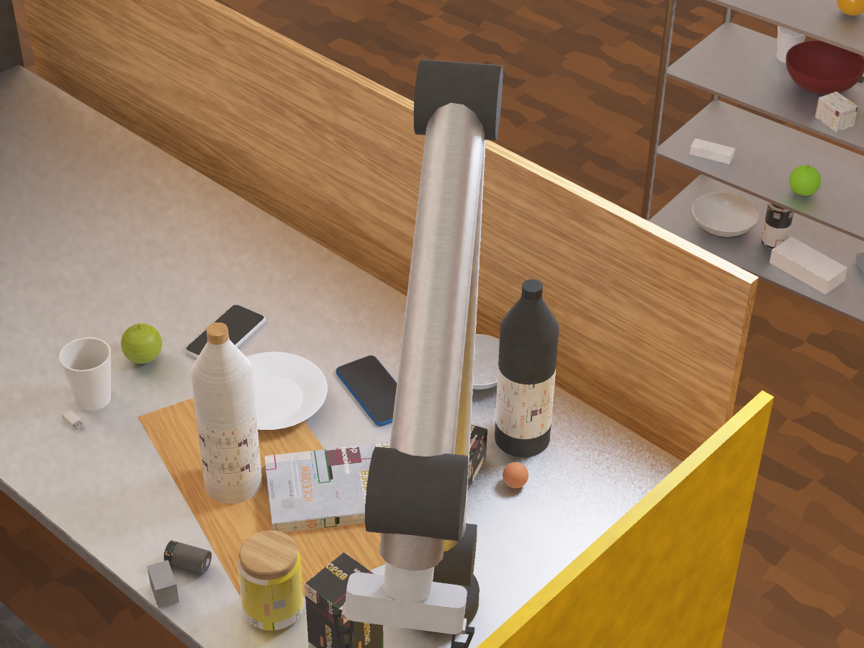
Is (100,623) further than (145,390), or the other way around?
(100,623)

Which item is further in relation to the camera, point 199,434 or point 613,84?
point 613,84

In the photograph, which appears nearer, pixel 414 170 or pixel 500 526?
pixel 500 526

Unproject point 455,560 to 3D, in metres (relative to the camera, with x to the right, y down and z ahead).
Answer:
(0.032, 0.319, 2.081)

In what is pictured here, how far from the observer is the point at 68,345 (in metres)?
2.465

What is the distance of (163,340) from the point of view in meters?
2.622

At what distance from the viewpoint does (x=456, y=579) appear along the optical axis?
2093mm

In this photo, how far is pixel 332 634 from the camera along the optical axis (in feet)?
6.541

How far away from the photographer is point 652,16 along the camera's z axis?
4.939m

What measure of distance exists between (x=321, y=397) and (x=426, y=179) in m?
0.863

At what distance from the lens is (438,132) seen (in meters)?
1.710

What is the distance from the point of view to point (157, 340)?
2551 mm

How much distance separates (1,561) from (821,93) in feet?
7.030

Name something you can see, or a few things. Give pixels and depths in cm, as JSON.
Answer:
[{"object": "ball", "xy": [515, 474], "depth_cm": 234.3}, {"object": "book", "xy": [318, 487], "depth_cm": 233.5}]

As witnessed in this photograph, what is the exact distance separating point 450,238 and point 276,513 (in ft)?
2.600

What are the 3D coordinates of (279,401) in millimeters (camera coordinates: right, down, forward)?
(-248, 125, 2503)

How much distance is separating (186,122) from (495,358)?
2.874 feet

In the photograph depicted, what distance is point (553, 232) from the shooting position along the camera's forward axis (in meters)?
2.444
